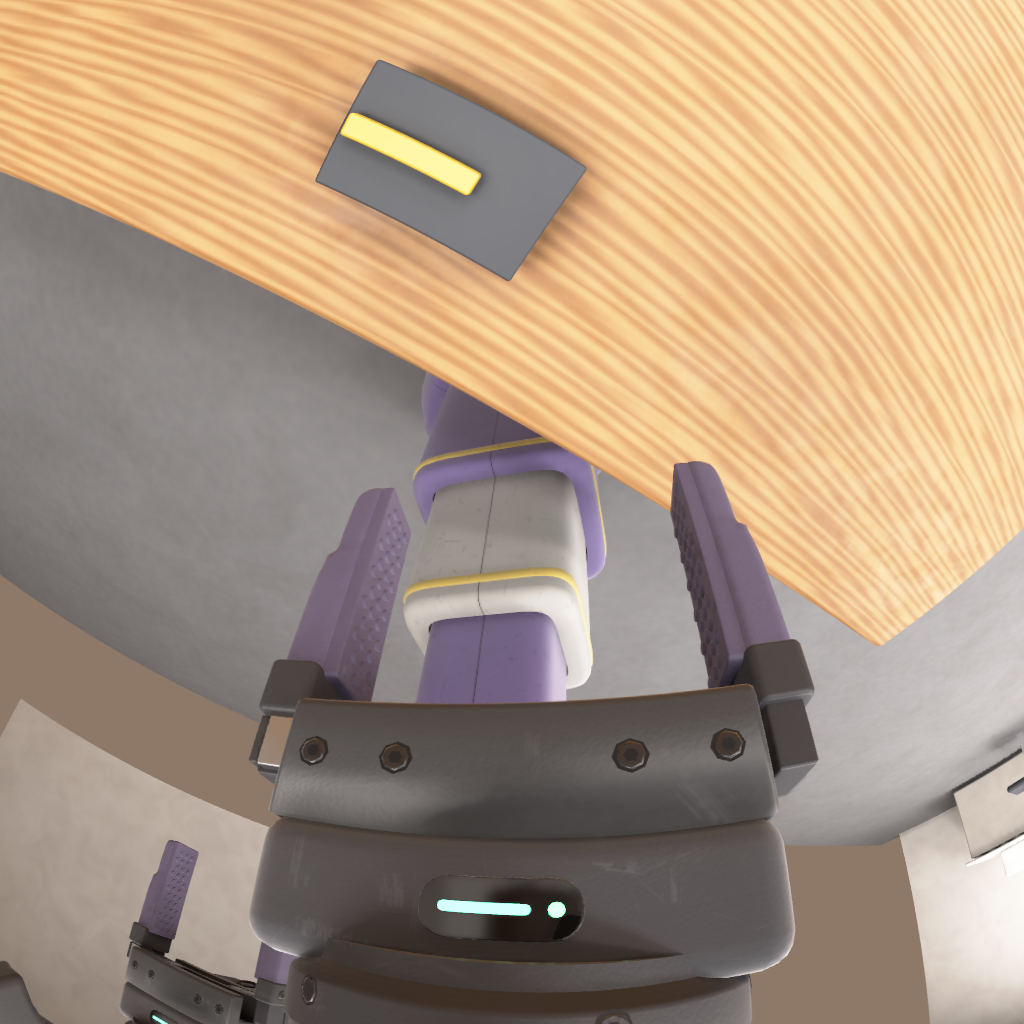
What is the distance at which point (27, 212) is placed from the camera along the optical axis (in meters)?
0.82

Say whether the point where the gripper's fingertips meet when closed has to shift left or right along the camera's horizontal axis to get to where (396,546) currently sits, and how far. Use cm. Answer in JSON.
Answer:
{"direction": "left", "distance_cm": 3.4}

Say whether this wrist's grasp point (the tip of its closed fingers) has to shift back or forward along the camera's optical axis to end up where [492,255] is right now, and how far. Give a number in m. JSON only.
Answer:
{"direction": "forward", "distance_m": 0.134}

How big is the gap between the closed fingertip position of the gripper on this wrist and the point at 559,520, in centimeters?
48.6

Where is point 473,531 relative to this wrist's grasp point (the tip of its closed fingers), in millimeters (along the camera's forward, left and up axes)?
(493, 52, -27)

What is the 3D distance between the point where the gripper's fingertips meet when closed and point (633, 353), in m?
0.26

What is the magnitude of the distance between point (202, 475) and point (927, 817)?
743.5 centimetres

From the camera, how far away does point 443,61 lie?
226 mm

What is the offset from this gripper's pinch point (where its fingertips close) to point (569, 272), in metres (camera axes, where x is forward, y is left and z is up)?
(0.183, -0.032, 0.154)

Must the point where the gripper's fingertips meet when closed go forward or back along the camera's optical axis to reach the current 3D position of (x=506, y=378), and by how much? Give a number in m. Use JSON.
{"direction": "forward", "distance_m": 0.236}

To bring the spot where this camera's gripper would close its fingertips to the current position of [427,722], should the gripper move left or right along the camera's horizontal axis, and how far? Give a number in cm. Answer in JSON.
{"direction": "left", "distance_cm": 1.8}

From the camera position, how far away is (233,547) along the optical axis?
5.198ft

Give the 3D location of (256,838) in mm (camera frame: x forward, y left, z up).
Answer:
(4208, 2669, -3411)

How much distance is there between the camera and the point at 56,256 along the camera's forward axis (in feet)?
3.03

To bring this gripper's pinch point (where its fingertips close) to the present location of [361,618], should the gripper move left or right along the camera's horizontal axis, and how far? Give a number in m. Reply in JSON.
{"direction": "left", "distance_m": 0.037}

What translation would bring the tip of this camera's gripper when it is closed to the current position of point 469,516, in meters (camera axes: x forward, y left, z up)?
(0.518, 0.059, -0.009)

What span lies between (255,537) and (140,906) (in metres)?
4.80

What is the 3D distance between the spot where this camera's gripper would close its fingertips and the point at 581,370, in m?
0.25

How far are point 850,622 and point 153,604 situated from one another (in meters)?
2.41

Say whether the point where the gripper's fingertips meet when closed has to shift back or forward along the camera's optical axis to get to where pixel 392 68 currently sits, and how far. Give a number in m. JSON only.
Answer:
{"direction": "forward", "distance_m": 0.065}
